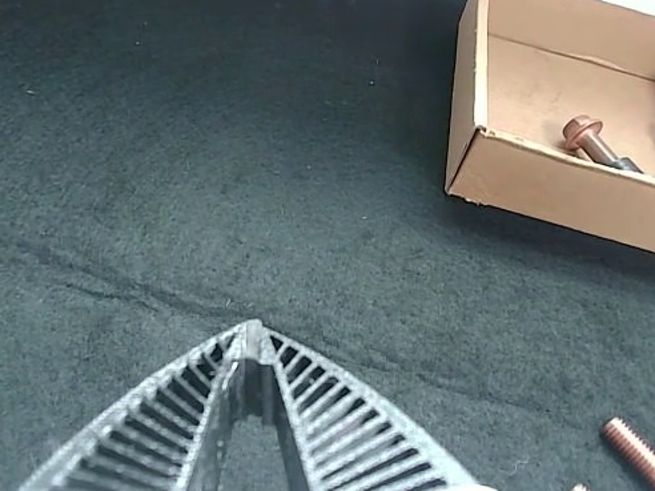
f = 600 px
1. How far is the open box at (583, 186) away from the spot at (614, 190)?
1.2 centimetres
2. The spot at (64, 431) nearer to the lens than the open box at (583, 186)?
Yep
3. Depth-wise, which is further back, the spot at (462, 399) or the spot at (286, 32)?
The spot at (286, 32)
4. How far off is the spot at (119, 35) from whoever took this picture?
29.0 centimetres
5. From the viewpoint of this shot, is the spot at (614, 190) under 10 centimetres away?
Nope
